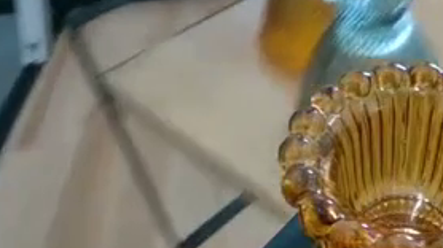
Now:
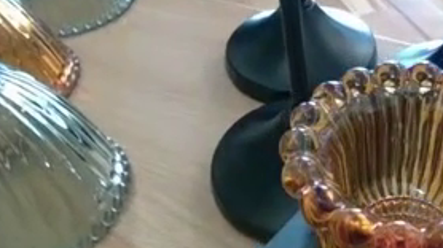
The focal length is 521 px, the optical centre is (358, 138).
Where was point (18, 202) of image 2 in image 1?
hidden
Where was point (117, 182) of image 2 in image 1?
out of view
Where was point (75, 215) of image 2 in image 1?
hidden
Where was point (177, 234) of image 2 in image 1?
out of view
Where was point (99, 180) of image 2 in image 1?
hidden
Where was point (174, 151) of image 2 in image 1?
out of view
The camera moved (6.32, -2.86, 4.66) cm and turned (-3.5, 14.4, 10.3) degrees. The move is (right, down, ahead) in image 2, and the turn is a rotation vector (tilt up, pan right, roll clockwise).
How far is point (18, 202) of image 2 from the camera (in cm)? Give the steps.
Match in image 1: hidden, so can't triangulate
Depth by eye ≈ 14.4 cm
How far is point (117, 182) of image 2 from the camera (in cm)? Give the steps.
Match in image 1: out of view, so can't triangulate
Depth by eye ≈ 16.7 cm
